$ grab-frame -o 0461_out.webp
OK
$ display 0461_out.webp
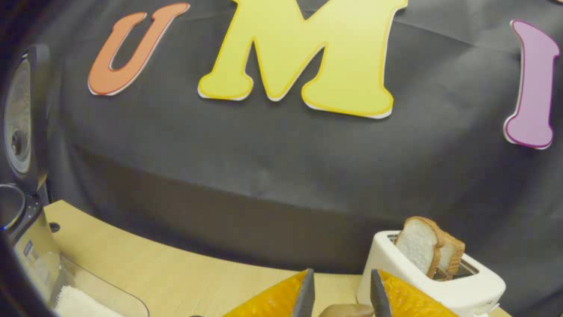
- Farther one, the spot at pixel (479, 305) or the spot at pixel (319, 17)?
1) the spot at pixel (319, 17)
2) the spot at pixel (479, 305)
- 1)
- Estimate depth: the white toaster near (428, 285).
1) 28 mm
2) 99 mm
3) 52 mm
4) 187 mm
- 4)
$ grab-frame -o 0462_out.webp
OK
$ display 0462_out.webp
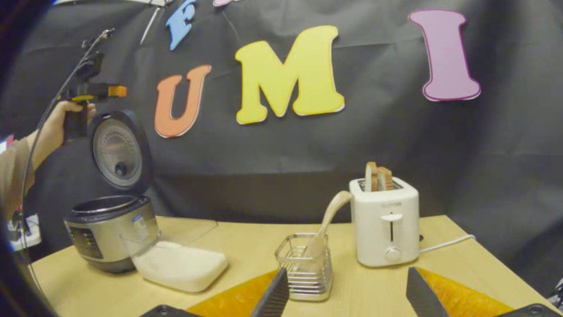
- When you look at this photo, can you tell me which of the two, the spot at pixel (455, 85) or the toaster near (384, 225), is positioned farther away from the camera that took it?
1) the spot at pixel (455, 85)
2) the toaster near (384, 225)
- 1)
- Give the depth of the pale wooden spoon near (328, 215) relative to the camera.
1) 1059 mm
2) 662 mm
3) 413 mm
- 3)
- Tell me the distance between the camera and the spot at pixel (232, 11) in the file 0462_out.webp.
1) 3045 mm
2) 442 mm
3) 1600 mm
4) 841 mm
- 4)
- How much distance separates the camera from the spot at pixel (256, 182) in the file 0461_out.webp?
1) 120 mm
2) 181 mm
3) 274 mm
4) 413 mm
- 4)
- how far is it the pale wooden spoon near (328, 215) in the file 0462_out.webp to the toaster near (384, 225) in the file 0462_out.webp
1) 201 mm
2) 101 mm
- 2)
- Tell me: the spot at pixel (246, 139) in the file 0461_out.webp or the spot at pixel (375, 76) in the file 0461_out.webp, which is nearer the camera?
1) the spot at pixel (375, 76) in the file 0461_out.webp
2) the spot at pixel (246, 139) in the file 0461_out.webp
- 1)
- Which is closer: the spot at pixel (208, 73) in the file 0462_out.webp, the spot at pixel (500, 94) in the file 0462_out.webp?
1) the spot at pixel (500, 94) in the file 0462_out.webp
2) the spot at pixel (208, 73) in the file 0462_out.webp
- 1)
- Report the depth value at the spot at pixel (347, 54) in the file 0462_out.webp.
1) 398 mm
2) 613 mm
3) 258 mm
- 2)
